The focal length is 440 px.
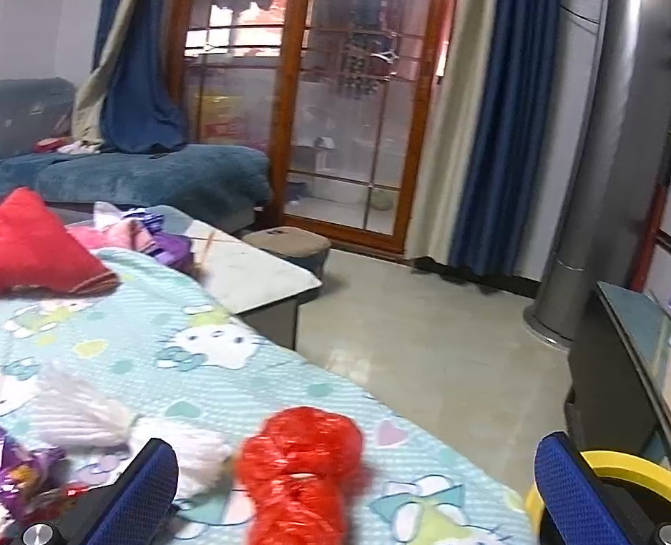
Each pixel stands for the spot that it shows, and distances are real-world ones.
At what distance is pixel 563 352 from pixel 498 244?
58.9 cm

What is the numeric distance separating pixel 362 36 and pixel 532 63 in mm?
956

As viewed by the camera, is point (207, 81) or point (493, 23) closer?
point (493, 23)

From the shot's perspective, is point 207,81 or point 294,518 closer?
point 294,518

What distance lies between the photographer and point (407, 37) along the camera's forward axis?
6.876ft

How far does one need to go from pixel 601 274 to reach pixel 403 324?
2.808 feet

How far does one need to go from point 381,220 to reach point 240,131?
1005 mm

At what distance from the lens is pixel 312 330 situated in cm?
154.3

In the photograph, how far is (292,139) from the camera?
8.113 ft

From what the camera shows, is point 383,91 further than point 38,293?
Yes

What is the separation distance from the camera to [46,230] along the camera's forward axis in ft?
1.410

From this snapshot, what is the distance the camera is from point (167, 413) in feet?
0.976

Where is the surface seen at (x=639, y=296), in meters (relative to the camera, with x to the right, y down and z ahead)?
(0.891, 0.045, 1.072)

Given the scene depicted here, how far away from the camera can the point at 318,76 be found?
2.314 meters

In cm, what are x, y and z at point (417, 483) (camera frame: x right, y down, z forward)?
(5.3, 13.7, 26.0)

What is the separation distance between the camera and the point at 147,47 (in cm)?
217.5

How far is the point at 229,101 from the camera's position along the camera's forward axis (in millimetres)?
2492

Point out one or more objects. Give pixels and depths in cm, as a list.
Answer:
- red plastic bag (301, 512): 19.3 cm
